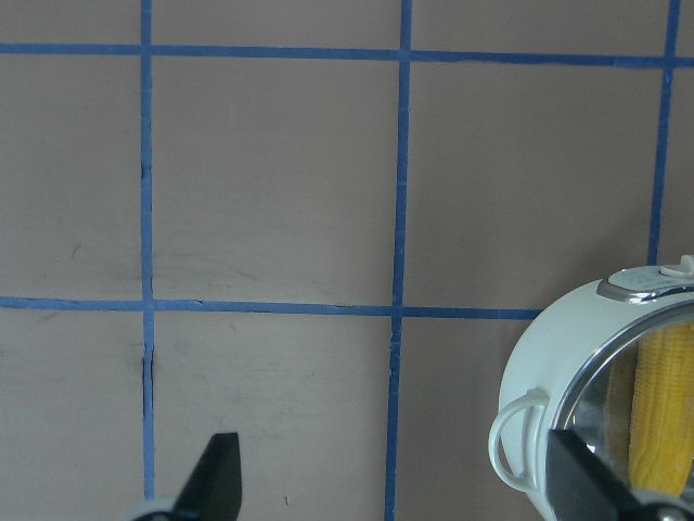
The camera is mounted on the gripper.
<question>Measure how far the corn at (662, 445) is from the gripper's fingertips. In cm, please.</question>
<answer>34.7</answer>
